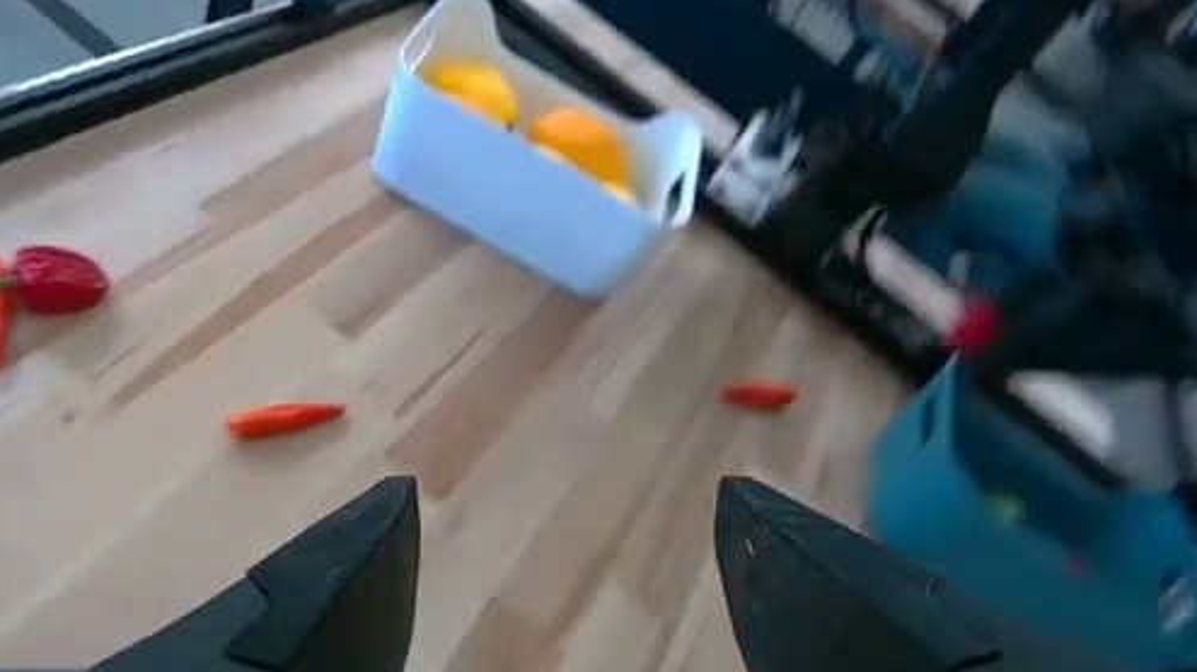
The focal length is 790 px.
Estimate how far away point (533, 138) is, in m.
0.540
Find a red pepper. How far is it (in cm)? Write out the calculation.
Pixel: (56, 279)
Opposite edges: (50, 247), (50, 313)
Apparent size = 313 - 247 = 66 px
Physical size ≈ 2.9 cm
Distance from the camera = focal length * physical size / apparent size = 790 * 2.9 / 66 = 34.7 cm
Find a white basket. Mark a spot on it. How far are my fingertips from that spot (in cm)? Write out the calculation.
Where the fingertips would meet: pixel (578, 518), depth ≈ 11.0 cm
White basket: pixel (465, 168), depth ≈ 46.3 cm
Ahead = object depth - fingertip depth = 46.3 - 11.0 = 35.3 cm
Right of the fingertips ≈ -3.4 cm
Down from the fingertips ≈ -14.5 cm
Total distance = sqrt(ahead^2 + right^2 + down^2) = sqrt(35.3^2 + (-3.4)^2 + (-14.5)^2) = 38.3 cm
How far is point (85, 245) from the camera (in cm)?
37.6
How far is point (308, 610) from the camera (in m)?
0.067
